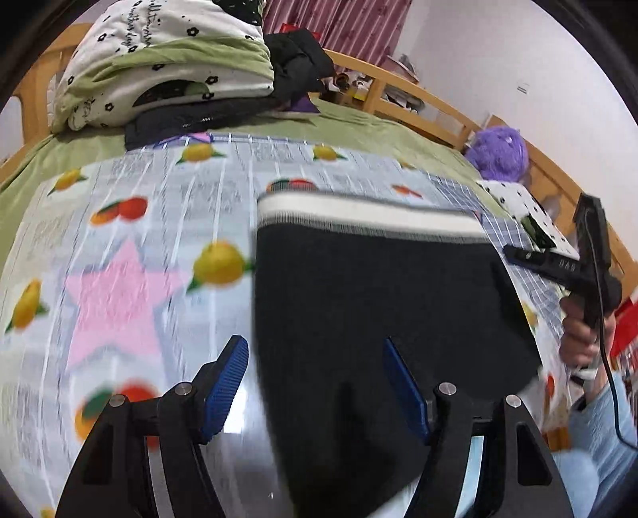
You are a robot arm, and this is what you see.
front-most of the point at 217,438, the point at 234,82: the point at 217,438
distance camera to the point at 359,357: 0.18m
the point at 436,425 z-depth: 0.06m
3D distance between the point at 341,69 and the point at 217,438: 2.13m
camera depth of the point at 382,292: 0.22m
the point at 358,193 depth value: 0.39m
the point at 341,69 distance from lens: 1.38m
the point at 436,425 distance from the point at 382,292: 0.16m
